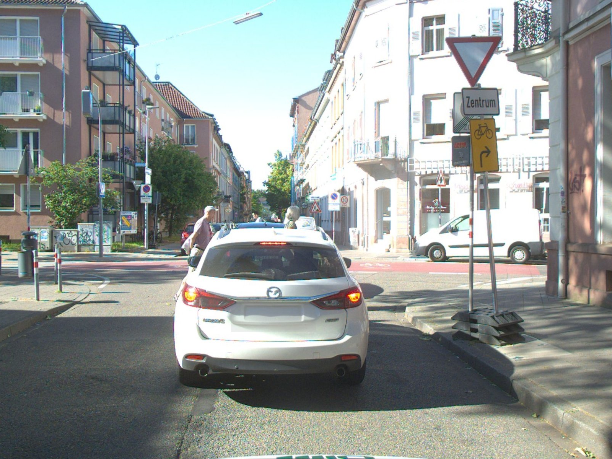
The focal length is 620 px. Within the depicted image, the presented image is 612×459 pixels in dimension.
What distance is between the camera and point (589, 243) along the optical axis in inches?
391

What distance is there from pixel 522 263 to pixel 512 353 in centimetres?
1657

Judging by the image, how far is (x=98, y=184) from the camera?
102 ft

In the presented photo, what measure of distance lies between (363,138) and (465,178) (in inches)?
265

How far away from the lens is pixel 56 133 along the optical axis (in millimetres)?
32277

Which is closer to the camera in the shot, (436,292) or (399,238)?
(436,292)

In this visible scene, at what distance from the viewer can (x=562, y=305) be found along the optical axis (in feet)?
32.2

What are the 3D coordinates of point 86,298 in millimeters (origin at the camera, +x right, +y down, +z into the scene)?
(-4367, 1299, 12185)

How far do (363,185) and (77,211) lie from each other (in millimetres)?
14952

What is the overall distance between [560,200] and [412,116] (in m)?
18.8

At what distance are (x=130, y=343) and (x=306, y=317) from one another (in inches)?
148

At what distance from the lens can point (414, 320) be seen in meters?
9.93

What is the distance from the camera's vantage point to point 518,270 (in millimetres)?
19144

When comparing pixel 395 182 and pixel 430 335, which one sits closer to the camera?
pixel 430 335

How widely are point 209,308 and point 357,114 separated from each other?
30656 millimetres

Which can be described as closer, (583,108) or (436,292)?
(583,108)

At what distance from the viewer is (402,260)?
23.9 m

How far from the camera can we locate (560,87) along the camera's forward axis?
10.8 meters

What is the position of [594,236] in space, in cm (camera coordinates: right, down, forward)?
(457, 10, 988)

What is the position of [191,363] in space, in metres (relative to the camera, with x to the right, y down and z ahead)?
(-0.95, 1.06, 5.11)

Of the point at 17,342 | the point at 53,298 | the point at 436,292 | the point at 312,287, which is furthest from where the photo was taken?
the point at 436,292

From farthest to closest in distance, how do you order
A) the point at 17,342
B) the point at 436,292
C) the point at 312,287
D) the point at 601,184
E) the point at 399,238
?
the point at 399,238, the point at 436,292, the point at 601,184, the point at 17,342, the point at 312,287

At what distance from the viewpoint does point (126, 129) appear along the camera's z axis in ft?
115
